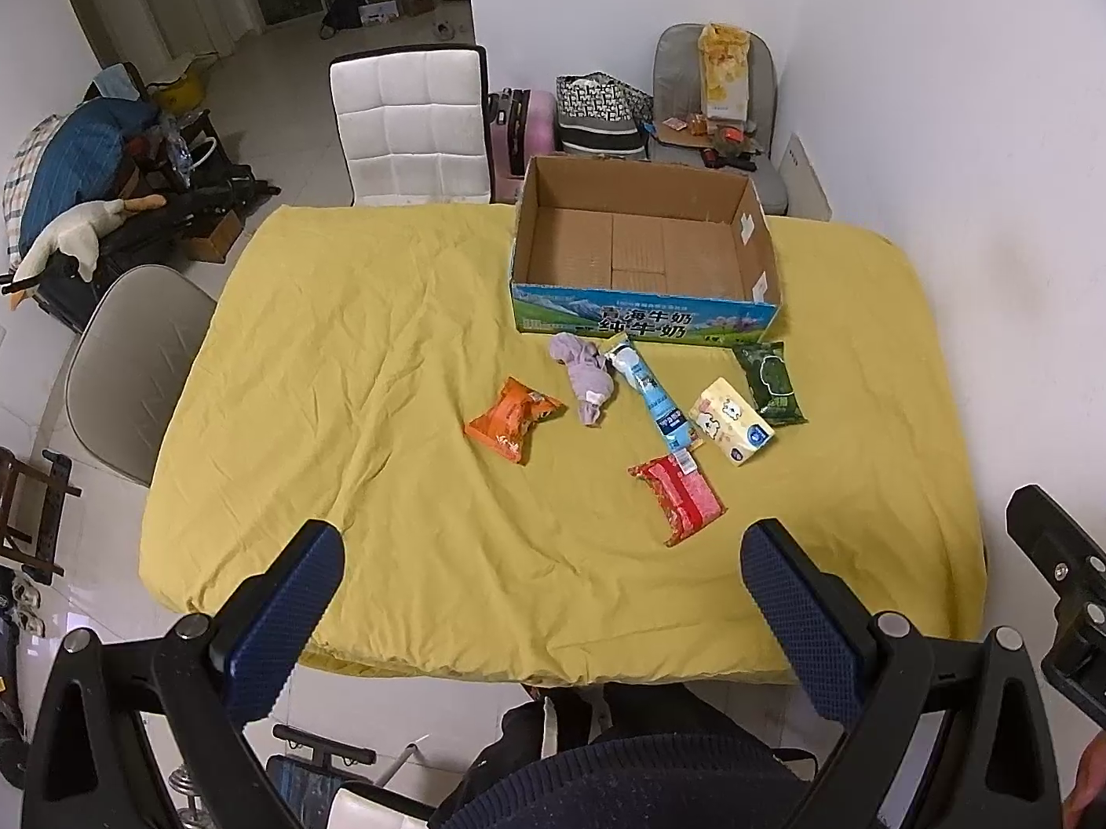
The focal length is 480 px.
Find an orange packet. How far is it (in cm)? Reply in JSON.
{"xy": [514, 426], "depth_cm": 53.3}
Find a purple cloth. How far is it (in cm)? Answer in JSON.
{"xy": [583, 376], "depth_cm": 55.4}
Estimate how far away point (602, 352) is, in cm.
59.2
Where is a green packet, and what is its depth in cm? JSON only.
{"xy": [770, 380], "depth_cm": 54.7}
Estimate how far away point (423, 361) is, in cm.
60.0
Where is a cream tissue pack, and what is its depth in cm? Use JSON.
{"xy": [731, 429], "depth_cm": 52.5}
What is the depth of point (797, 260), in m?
0.658
